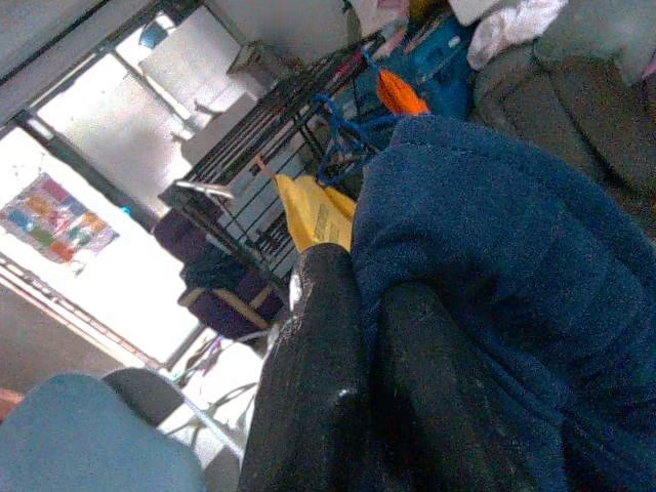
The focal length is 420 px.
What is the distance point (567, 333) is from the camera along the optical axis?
0.084 m

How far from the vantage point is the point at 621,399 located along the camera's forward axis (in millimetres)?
91

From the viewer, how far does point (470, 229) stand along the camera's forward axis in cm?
7.7

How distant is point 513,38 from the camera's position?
1003 mm

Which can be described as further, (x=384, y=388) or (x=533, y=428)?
(x=533, y=428)

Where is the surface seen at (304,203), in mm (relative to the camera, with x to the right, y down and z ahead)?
(-49, -80, 790)

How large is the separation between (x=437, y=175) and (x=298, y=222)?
684 millimetres

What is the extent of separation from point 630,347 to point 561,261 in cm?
2.6

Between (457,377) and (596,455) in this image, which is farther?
(596,455)

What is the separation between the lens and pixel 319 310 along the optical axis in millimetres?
68

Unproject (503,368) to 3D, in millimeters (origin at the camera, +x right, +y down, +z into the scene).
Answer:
(37, 26, 89)

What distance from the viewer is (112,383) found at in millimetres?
922

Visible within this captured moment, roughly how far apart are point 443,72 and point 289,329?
1.254 meters

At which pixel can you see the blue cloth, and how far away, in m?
(491, 267), 0.078 m

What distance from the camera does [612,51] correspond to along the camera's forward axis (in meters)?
0.835

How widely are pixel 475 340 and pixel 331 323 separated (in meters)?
0.038

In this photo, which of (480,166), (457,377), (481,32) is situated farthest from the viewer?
(481,32)

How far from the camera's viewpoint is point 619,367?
0.087 meters
